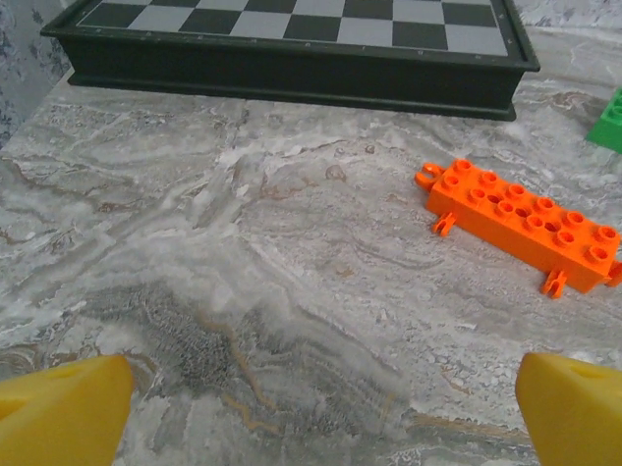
the surface at (x=215, y=198)–the orange brick @ (x=523, y=226) distance: 178 millimetres.
point-to-point distance the surface at (x=514, y=74)–the surface at (x=457, y=158): 71 millimetres.
the orange brick @ (x=523, y=226) depth from viewpoint: 204 millimetres.
